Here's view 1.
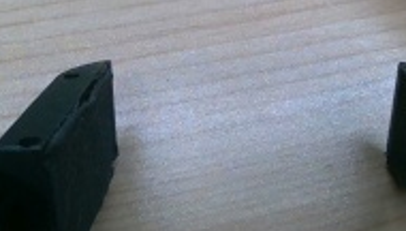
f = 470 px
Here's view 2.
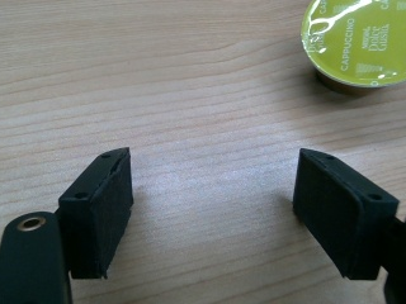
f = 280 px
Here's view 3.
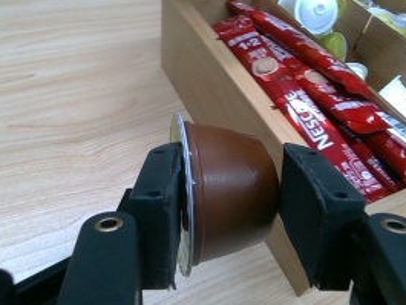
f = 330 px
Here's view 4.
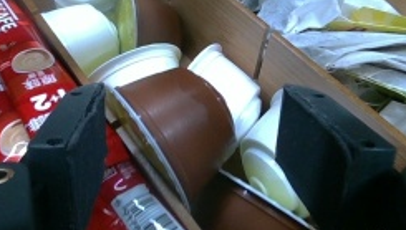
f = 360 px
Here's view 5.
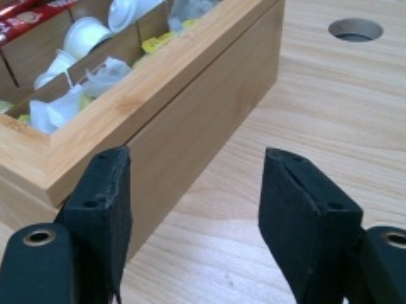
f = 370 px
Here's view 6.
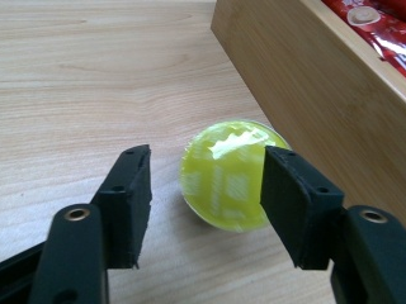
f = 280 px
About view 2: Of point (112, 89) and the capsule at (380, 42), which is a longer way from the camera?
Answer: Point (112, 89) is deeper.
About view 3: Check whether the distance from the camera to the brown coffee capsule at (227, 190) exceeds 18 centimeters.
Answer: No
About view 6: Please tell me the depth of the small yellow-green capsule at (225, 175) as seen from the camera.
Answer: Its depth is about 11.0 centimeters.
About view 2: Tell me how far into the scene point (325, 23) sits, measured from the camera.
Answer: Close to 12.0 centimeters.
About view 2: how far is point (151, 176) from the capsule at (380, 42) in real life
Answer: They're about 10.7 centimeters apart.
